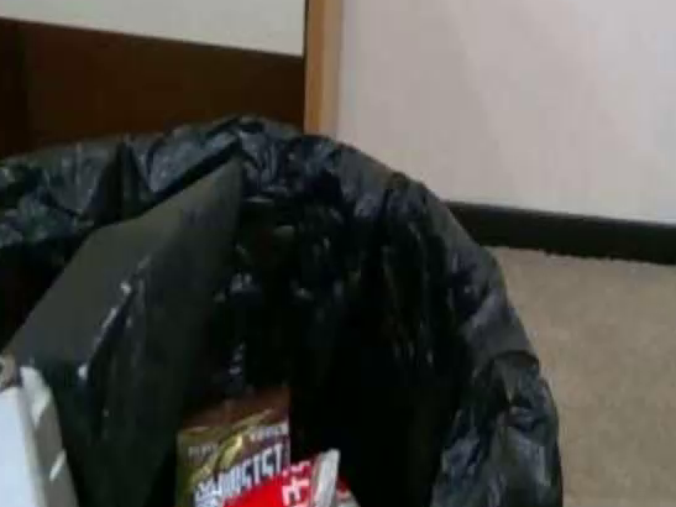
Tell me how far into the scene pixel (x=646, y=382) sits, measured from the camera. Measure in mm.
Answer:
About 662 mm
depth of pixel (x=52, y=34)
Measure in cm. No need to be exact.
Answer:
About 74 cm
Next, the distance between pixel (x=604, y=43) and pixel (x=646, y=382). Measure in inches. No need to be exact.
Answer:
About 13 in
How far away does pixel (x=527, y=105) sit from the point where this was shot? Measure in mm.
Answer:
About 784 mm
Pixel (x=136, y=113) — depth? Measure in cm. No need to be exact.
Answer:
About 78 cm
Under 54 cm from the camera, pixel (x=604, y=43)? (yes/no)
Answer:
No
